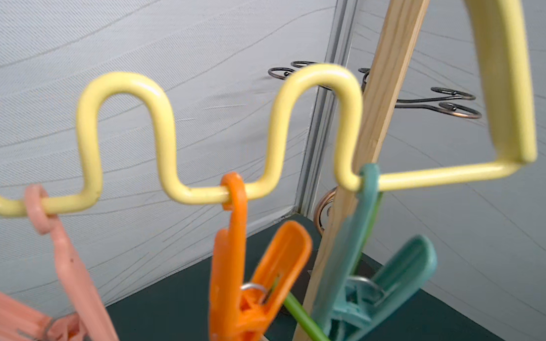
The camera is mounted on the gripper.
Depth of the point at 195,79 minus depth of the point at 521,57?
around 370 millimeters
